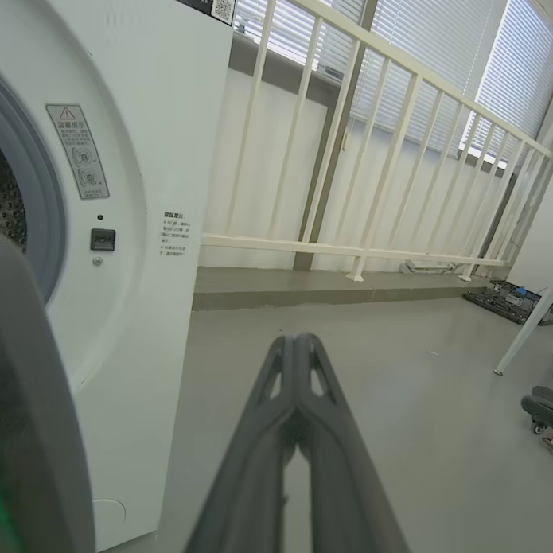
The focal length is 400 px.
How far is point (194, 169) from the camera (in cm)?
38.5
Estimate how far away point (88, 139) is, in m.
0.334
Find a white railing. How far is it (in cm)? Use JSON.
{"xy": [447, 251], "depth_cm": 206.1}
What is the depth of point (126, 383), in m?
0.434
